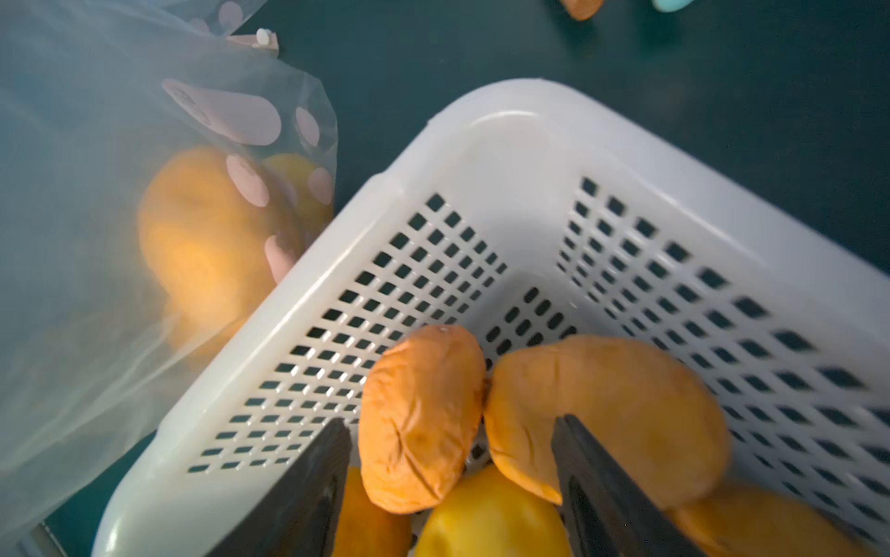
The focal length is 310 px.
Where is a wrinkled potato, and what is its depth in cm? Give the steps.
Location: (419, 419)
Edges: (360, 413), (479, 425)
Size in the image = √((479 - 360)² + (425 - 413)²) = 120 px
Physical size ≈ 5.2 cm
Distance from the camera = focal length × physical size / size in the image = 310 × 5.2 / 120 = 13.4 cm
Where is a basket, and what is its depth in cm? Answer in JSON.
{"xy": [505, 139], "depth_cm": 11.5}
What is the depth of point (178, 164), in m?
0.140
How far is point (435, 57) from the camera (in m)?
0.256
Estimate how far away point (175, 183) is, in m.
0.138
